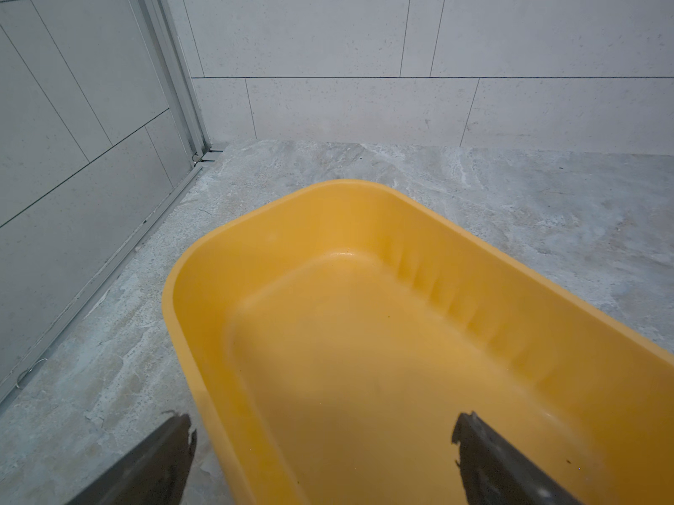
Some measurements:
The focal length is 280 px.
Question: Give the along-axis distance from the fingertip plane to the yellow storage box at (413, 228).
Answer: 12.4 cm.

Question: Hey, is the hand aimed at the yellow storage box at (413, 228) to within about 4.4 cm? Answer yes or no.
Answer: No.

